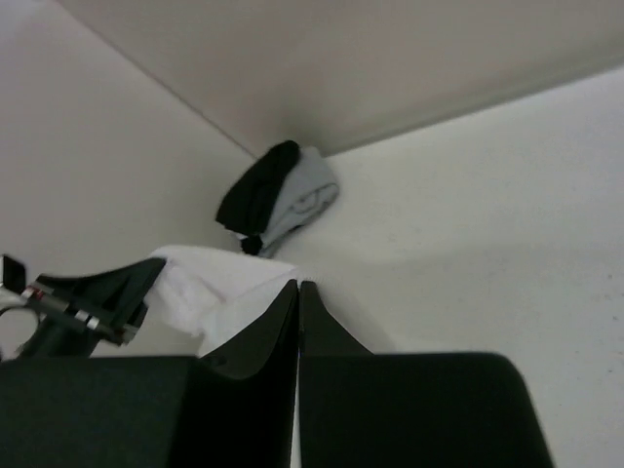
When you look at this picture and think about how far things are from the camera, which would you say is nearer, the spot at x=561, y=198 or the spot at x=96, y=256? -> the spot at x=561, y=198
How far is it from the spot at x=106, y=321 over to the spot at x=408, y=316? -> 34.1 cm
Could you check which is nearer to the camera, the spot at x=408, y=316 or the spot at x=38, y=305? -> the spot at x=38, y=305
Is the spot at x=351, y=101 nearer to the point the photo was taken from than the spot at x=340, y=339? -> no
